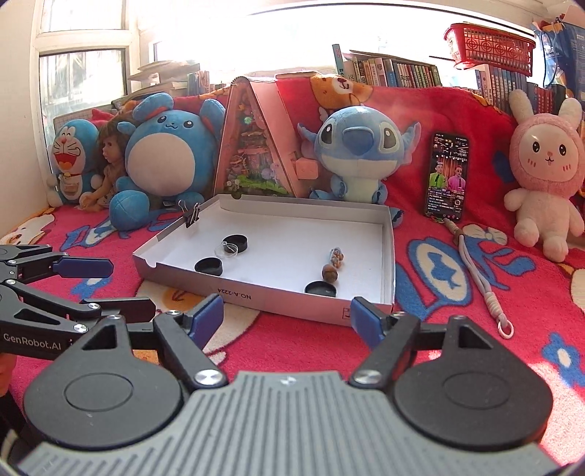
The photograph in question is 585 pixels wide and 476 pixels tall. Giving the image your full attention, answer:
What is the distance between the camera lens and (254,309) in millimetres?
265

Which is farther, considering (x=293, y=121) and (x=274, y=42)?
(x=274, y=42)

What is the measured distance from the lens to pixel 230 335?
0.23 meters

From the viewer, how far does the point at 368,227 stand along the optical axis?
0.41 metres

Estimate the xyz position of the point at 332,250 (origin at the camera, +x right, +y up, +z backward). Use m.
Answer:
(0.056, -0.023, -0.348)

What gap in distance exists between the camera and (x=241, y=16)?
0.62 metres

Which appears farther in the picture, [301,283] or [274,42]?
[274,42]

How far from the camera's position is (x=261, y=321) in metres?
0.25

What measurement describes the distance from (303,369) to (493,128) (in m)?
0.51

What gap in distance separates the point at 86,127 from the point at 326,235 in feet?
2.12

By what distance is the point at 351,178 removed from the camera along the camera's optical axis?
0.42 m

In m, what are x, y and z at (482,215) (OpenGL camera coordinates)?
(0.350, 0.032, -0.404)

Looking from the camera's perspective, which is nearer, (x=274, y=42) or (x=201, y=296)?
(x=201, y=296)

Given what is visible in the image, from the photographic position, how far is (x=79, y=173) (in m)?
0.55

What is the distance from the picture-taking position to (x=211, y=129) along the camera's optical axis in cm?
48.0

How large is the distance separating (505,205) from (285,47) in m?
0.67

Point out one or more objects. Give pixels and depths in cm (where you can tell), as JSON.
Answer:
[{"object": "shallow white cardboard box", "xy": [388, 256]}, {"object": "cord strap", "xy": [479, 271]}, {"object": "clear lid", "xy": [227, 250]}, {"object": "brown nut", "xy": [330, 274], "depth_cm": 29.2}, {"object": "lit phone", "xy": [446, 176], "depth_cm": 42.9}, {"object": "binder clip", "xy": [192, 219], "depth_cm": 40.6}]

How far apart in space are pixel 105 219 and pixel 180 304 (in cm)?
35.3
